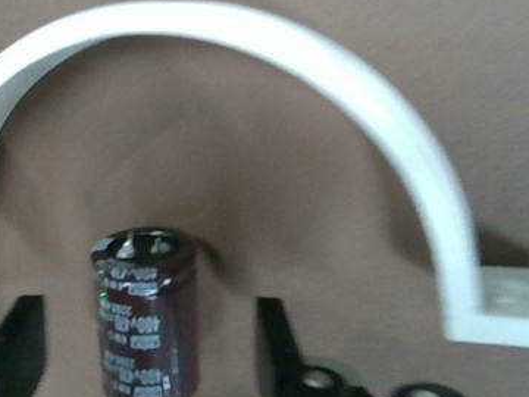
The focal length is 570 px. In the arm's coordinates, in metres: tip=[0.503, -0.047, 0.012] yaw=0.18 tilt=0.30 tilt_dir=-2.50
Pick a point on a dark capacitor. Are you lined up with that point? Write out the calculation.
Dark capacitor: pixel (143, 352)
Where the gripper would land: (148, 343)
Offset right in the image: about 0.003 m
Offset up in the image: about 0.007 m
Image right, in the arm's axes = (cos(yaw), sin(yaw)) = (cos(0.18), sin(0.18)) = (0.984, 0.179)
Image up, in the arm's axes = (-sin(yaw), cos(yaw)) = (-0.179, 0.984)
Move = offset right * image right + offset up * image up = 0.003 * (0.984, 0.179) + 0.007 * (-0.179, 0.984) = (0.002, 0.007) m
Goal = tip + move = (0.503, -0.047) + (0.002, 0.007) = (0.505, -0.040) m
Distance to move = sqrt(0.002^2 + 0.007^2) = 0.007 m
Lined up (within 0.02 m)? 0.007 < 0.02, so yes
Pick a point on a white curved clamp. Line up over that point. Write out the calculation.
White curved clamp: pixel (194, 31)
Where the gripper would land: (148, 343)
Offset right in the image: about 0.015 m
Offset up in the image: about 0.089 m
Image right, in the arm's axes = (cos(yaw), sin(yaw)) = (cos(0.18), sin(0.18)) = (0.984, 0.179)
Image up, in the arm's axes = (-sin(yaw), cos(yaw)) = (-0.179, 0.984)
Move = offset right * image right + offset up * image up = 0.015 * (0.984, 0.179) + 0.089 * (-0.179, 0.984) = (-0.001, 0.090) m
Goal = tip + move = (0.503, -0.047) + (-0.001, 0.090) = (0.502, 0.043) m
Distance to move = sqrt((-0.001)^2 + 0.090^2) = 0.090 m
Lined up already (within 0.02 m)? 0.090 >= 0.02, so no
